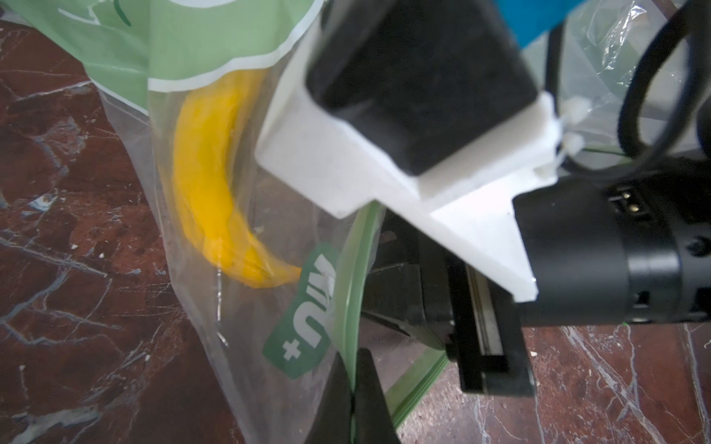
- Tell me if the surface at column 636, row 222 is beyond 5 cm from the camera. Answer yes or no.
- Yes
- Camera distance of the surface at column 168, row 421? Reply in plain English.
- From where the picture was taken, the surface at column 168, row 421 is about 12.9 cm away.
- What's the camera depth reading for the surface at column 557, row 252? Reply in plain English.
- As far as I can tell, the surface at column 557, row 252 is 8.4 cm from the camera.
- distance from camera to the surface at column 581, row 214? Reply in plain English.
- The z-distance from the camera to the surface at column 581, row 214 is 8.5 cm.
- What distance is the surface at column 135, row 285 from the camera at? Reply in plain English.
- The surface at column 135, row 285 appears at a camera distance of 14.3 cm.
- Is the surface at column 566, row 417 out past 30 cm from the camera? Answer yes or no.
- No
- At what distance from the camera does the surface at column 642, row 431 appear? Reply in plain English.
- The photo places the surface at column 642, row 431 at a depth of 17.2 cm.
